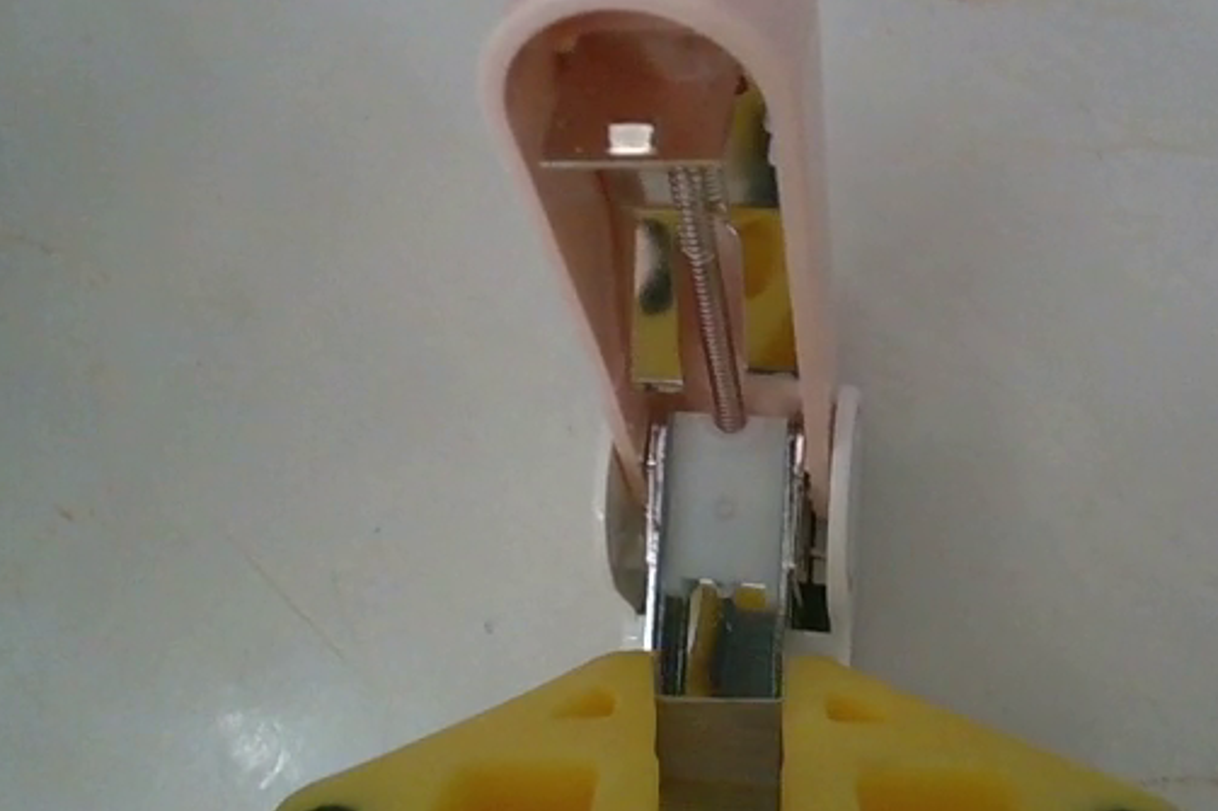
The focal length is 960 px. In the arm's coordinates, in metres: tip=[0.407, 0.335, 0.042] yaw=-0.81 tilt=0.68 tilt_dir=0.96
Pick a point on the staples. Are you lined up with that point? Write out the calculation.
Staples: at (717, 804)
Spot straight below the gripper: (725, 705)
Error right in the picture ≈ 0.000 m
Error up in the picture ≈ -0.008 m
Picture right, in the arm's axes = (cos(yaw), sin(yaw)) = (cos(-0.81), sin(-0.81)) = (0.689, -0.724)
Picture up, in the arm's axes = (-sin(yaw), cos(yaw)) = (0.724, 0.689)
Move = error right × picture right + error up × picture up = 0.000 × (0.689, -0.724) + (-0.008) × (0.724, 0.689) = (-0.006, -0.006) m
Goal = tip + move = (0.407, 0.335) + (-0.006, -0.006) = (0.401, 0.329) m
Distance to move = √((-0.006)² + (-0.006)²) = 0.008 m
Lined up (within 0.02 m)? 0.008 < 0.02, so yes
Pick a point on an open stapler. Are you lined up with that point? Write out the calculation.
Open stapler: at (671, 102)
Spot straight below the gripper: (725, 705)
Error right in the picture ≈ 0.002 m
Error up in the picture ≈ 0.045 m
Picture right, in the arm's axes = (cos(yaw), sin(yaw)) = (cos(-0.81), sin(-0.81)) = (0.689, -0.724)
Picture up, in the arm's axes = (-sin(yaw), cos(yaw)) = (0.724, 0.689)
Move = error right × picture right + error up × picture up = 0.002 × (0.689, -0.724) + 0.045 × (0.724, 0.689) = (0.034, 0.030) m
Goal = tip + move = (0.407, 0.335) + (0.034, 0.030) = (0.441, 0.365) m
Distance to move = √(0.034² + 0.030²) = 0.045 m
Lined up (within 0.02 m)? 0.045 ≥ 0.02, so no
